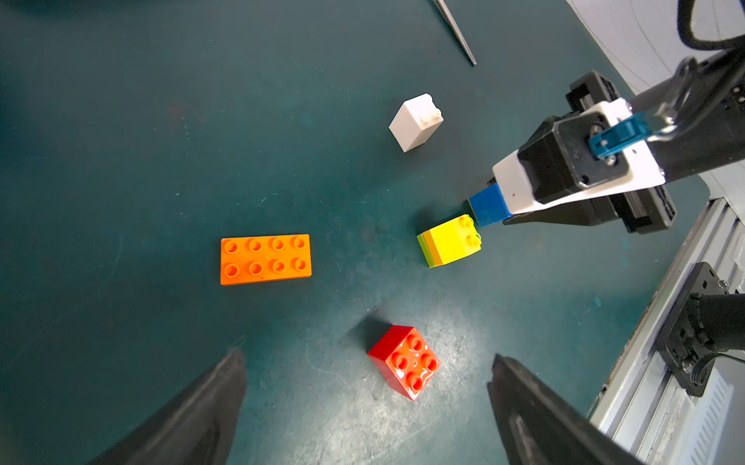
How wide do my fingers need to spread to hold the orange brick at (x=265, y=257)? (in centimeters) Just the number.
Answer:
3.1
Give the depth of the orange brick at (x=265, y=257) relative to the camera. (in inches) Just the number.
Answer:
7.7
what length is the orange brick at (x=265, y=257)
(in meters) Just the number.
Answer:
0.063
